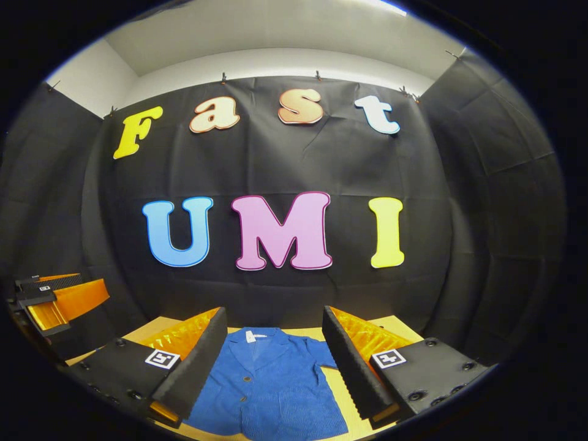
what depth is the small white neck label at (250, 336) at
About 58.9 cm.

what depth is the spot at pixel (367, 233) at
About 68.2 cm.

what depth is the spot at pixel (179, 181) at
About 67.0 cm.

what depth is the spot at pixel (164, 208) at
About 65.0 cm.

